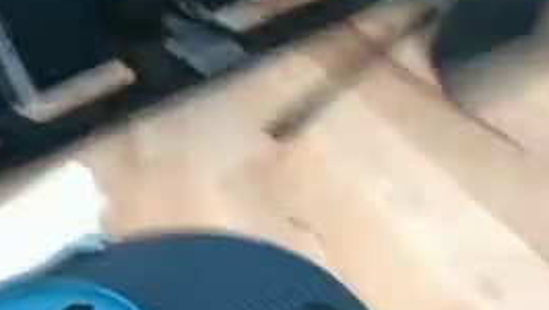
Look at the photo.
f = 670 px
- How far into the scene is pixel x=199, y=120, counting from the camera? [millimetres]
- 624 millimetres
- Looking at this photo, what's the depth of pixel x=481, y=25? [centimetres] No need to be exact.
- 18 centimetres
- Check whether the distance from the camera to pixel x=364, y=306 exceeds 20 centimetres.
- Yes
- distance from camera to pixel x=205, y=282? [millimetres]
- 416 millimetres
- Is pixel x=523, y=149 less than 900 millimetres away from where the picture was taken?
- Yes
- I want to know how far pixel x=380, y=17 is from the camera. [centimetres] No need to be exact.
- 69 centimetres
